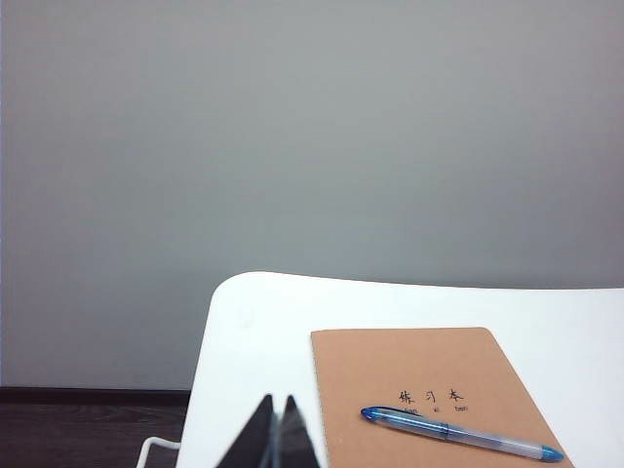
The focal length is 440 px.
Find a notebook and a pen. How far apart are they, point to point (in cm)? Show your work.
Notebook: at (451, 375), depth: about 39.2 cm
Pen: at (386, 416), depth: about 34.0 cm
Offset in the image plane: about 6.7 cm
Depth offset = 39.2 - 34.0 = 5.2 cm
Straight-line distance = sqrt(offset in the image plane^2 + depth offset^2) = sqrt(6.7^2 + 5.2^2) = 8.5 cm
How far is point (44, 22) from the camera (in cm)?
63.8
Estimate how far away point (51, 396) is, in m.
1.079
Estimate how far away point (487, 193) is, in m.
0.834
